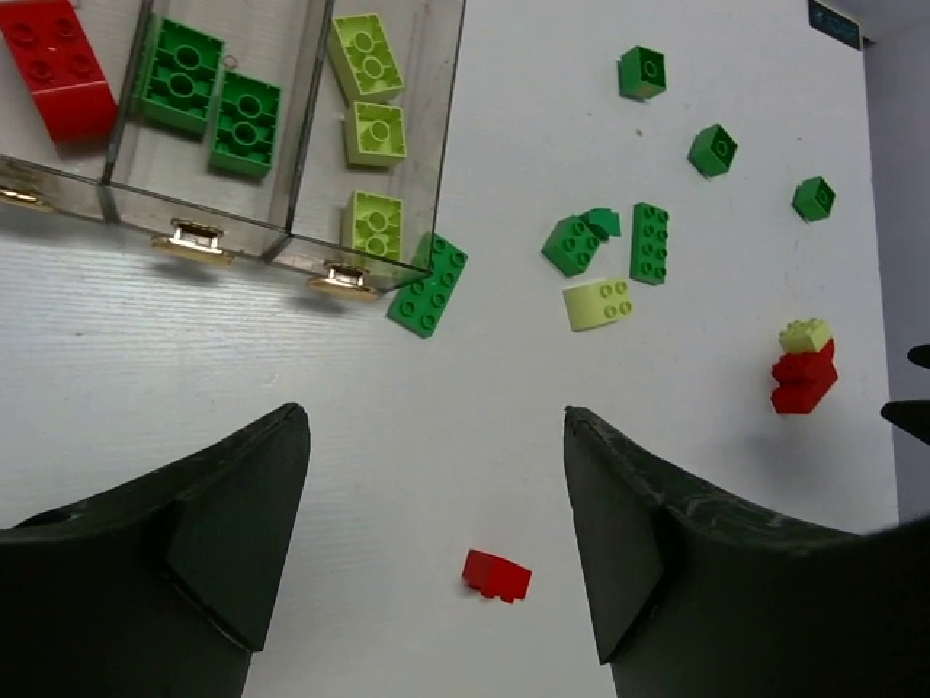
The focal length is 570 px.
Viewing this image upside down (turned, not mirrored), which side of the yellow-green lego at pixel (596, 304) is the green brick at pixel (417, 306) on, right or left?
Right.
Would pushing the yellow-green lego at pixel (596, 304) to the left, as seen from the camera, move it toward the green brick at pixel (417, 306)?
Yes.
